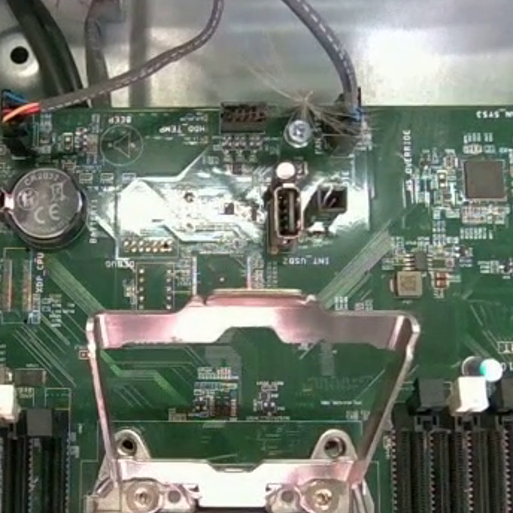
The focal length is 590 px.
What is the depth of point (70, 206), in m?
0.16
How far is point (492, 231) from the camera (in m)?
0.16
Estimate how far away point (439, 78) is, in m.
0.18
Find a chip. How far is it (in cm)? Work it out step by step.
Pixel: (483, 173)
Opposite edges: (464, 179), (504, 179)
Size in pixels = 504 - 464 = 40 px
True size ≈ 1.1 cm
Depth = focal length · true size / size in pixels = 590 · 1.1 / 40 = 16.2 cm
